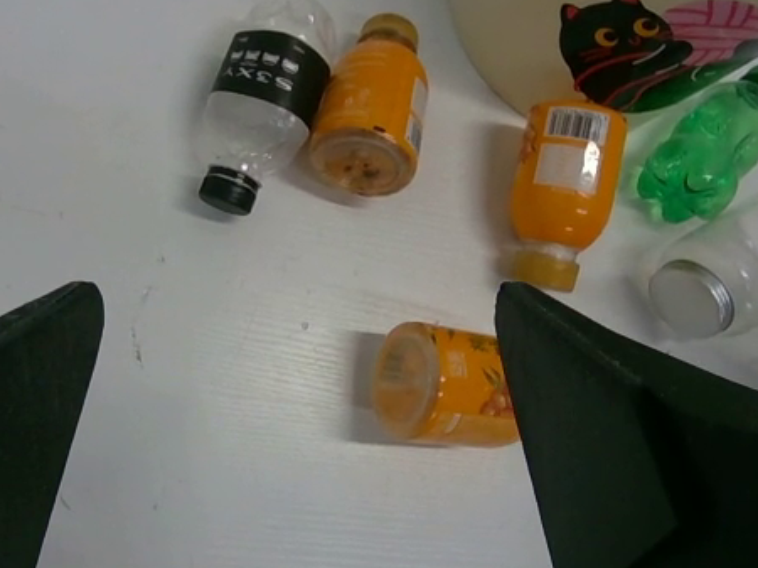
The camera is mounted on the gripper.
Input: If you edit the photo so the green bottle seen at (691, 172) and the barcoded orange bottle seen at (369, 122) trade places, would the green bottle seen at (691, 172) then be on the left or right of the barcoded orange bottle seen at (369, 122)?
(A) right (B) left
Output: (B) left
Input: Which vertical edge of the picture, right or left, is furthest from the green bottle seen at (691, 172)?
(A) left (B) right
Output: (A) left
